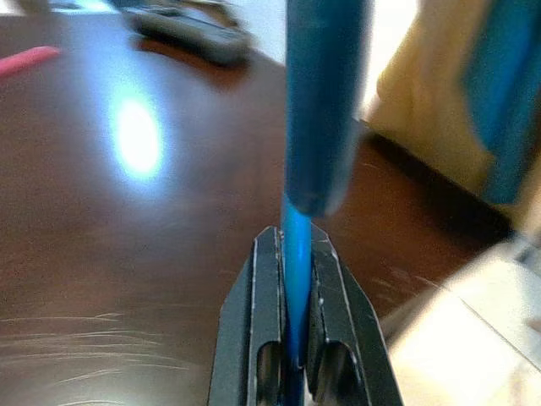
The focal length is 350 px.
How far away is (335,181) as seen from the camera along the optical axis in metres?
0.07

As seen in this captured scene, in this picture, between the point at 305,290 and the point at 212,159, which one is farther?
the point at 212,159

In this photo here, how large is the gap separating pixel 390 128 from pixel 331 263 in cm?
34.5

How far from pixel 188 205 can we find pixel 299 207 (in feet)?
0.71

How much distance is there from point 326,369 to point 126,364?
14.9 centimetres

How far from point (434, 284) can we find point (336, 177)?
234mm

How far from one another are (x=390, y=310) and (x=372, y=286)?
2.1 centimetres

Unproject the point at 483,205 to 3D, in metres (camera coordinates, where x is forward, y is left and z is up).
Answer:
(0.333, -0.208, -0.003)

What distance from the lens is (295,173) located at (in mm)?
66

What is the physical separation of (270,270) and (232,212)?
0.639ft

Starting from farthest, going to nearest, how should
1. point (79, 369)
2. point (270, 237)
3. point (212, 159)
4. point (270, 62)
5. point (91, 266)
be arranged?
point (270, 62) → point (212, 159) → point (91, 266) → point (79, 369) → point (270, 237)

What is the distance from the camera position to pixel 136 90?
0.41 metres

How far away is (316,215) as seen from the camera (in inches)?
2.69

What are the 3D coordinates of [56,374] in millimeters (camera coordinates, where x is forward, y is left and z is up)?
(171, 106, -86)

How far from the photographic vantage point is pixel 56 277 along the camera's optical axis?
209mm

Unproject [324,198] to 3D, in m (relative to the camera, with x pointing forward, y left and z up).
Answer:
(0.066, -0.010, 0.001)

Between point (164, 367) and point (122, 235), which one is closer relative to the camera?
point (164, 367)

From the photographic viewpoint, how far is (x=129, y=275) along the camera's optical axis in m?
0.22

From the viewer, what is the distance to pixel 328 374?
0.225 ft

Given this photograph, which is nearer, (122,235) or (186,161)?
(122,235)

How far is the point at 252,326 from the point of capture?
69 mm

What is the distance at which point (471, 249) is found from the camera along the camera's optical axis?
291 mm

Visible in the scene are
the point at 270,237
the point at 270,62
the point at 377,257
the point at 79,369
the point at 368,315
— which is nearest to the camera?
the point at 368,315
